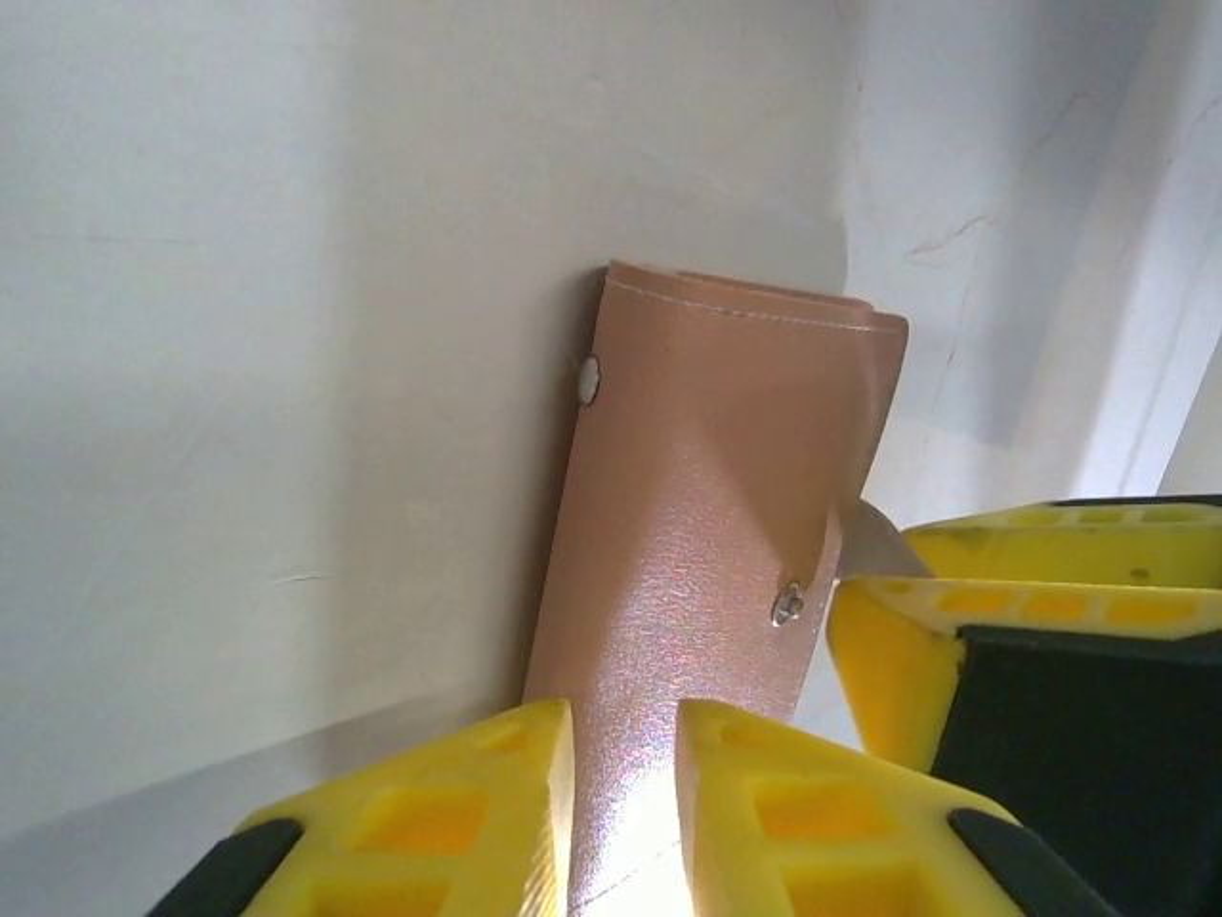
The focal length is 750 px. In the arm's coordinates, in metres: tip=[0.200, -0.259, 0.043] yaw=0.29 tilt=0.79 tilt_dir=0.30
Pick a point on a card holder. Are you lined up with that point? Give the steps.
Card holder: pixel (707, 480)
Going straight down, the gripper lands at: (488, 636)
Gap right in the image: about 0.028 m
Gap up in the image: about 0.021 m
Image right, in the arm's axes = (cos(yaw), sin(yaw)) = (cos(0.29), sin(0.29)) = (0.958, 0.286)
Image up, in the arm's axes = (-sin(yaw), cos(yaw)) = (-0.286, 0.958)
Move = gap right * image right + gap up * image up = 0.028 * (0.958, 0.286) + 0.021 * (-0.286, 0.958) = (0.021, 0.028) m
Goal = tip + move = (0.200, -0.259) + (0.021, 0.028) = (0.221, -0.231) m
Length of the move = sqrt(0.021^2 + 0.028^2) = 0.035 m
Lined up (within 0.02 m)? 0.035 >= 0.02, so no
